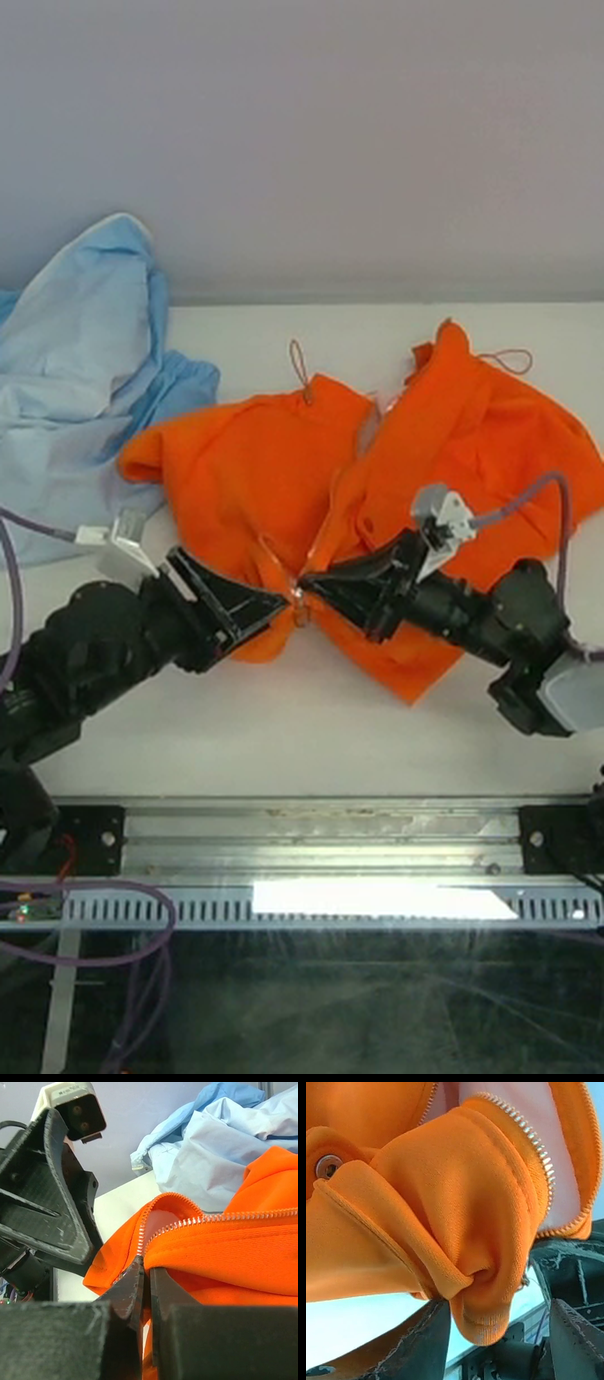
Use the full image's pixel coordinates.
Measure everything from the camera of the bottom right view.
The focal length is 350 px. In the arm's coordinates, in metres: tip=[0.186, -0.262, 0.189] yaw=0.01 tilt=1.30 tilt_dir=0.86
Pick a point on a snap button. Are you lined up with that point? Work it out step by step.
Snap button: pixel (328, 1165)
Spot straight below the gripper: (490, 1305)
Gap right in the picture ≈ -0.015 m
Gap up in the picture ≈ 0.065 m
Picture right, in the arm's axes = (cos(yaw), sin(yaw)) = (cos(0.01), sin(0.01)) = (1.000, 0.010)
Picture up, in the arm's axes = (-sin(yaw), cos(yaw)) = (-0.010, 1.000)
Move = gap right × picture right + gap up × picture up = -0.015 × (1.000, 0.010) + 0.065 × (-0.010, 1.000) = (-0.016, 0.065) m
New position = tip + move = (0.186, -0.262) + (-0.016, 0.065) = (0.170, -0.197) m
Length of the move = √((-0.016)² + 0.065²) = 0.067 m
Lined up (within 0.02 m)? 0.067 ≥ 0.02, so no
